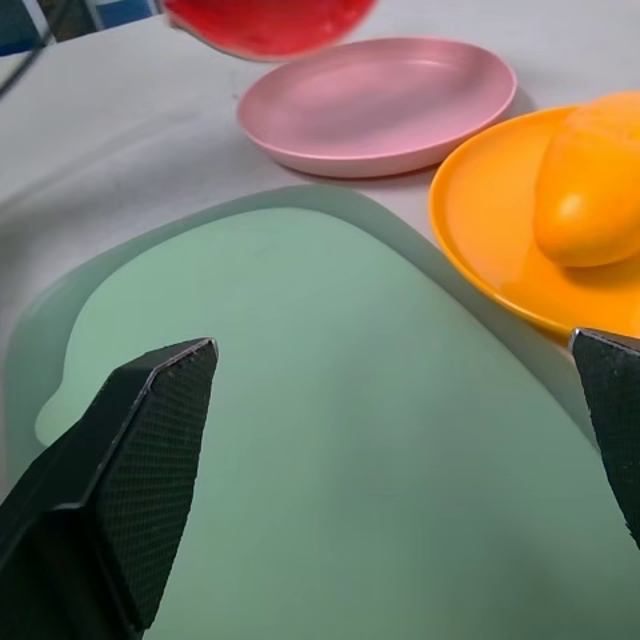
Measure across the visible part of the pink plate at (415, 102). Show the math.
Physical size ≈ 18.4 cm
Edges: (242, 124), (515, 90)
Apparent size = √((515 - 242)² + (124 - 90)²) = 275 px
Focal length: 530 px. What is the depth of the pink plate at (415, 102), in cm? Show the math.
Distance from the camera = focal length · physical size / apparent size = 530 · 18.4 / 275 = 35.5 cm
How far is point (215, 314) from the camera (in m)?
0.255
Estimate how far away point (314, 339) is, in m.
0.237
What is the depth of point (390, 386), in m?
0.213
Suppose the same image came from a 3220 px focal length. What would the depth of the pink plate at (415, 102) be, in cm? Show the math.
Distance from the camera = focal length · physical size / apparent size = 3220 · 18.4 / 275 = 215.4 cm
